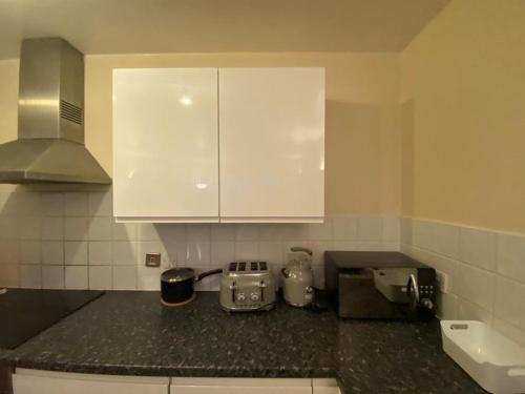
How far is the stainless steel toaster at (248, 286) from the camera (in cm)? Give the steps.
Opposite edges: (219, 287), (277, 287)
True size ≈ 26.9 cm
Size in the image = 277 − 219 = 58 px
Focal length ≈ 230 px
Depth = focal length × true size ÷ size in the image = 230 × 26.9 ÷ 58 = 106.7 cm
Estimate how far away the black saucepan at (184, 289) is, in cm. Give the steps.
Opposite edges: (161, 273), (221, 273)
True size ≈ 30.6 cm
Size in the image = 221 − 161 = 60 px
Depth = focal length × true size ÷ size in the image = 230 × 30.6 ÷ 60 = 117.3 cm
